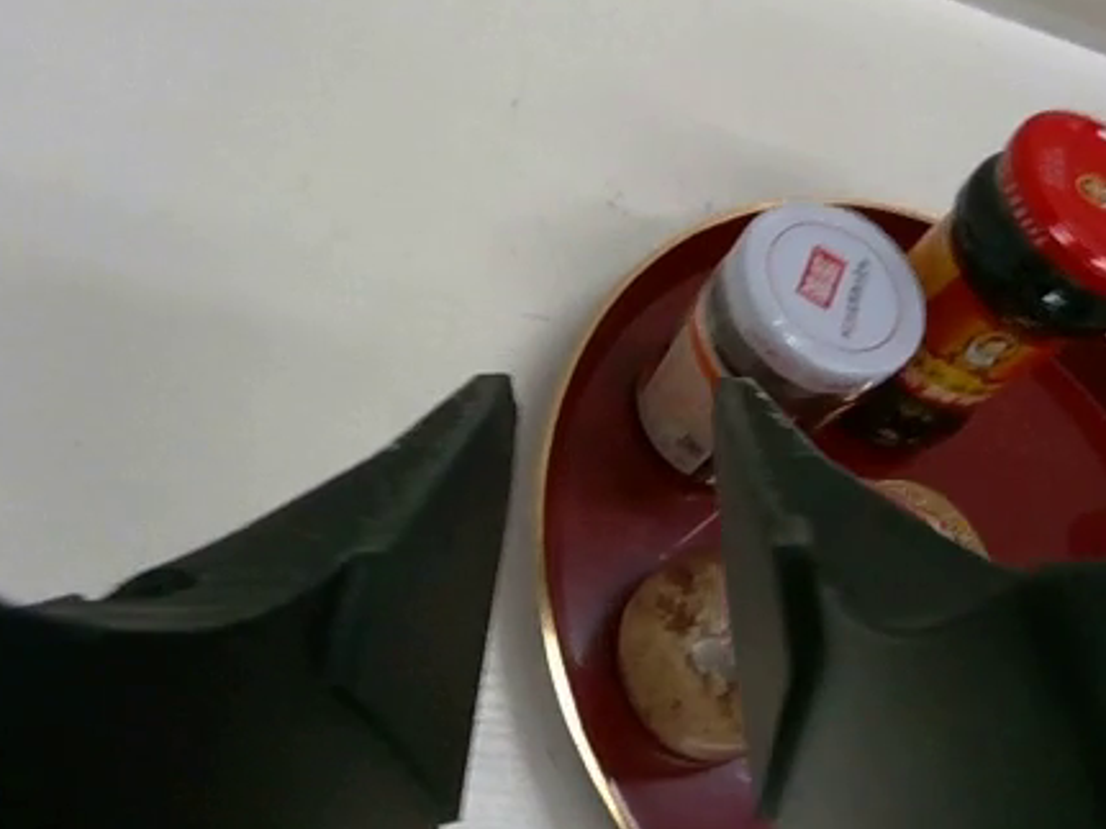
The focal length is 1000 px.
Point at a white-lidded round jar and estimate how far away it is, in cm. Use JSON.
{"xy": [809, 306], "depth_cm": 28.7}
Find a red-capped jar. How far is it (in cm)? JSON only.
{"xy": [1066, 229], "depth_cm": 28.4}
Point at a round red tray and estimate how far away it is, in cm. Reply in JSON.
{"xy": [1079, 465], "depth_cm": 42.3}
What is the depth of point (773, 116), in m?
0.47
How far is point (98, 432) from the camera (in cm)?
29.7
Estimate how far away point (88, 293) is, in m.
0.32
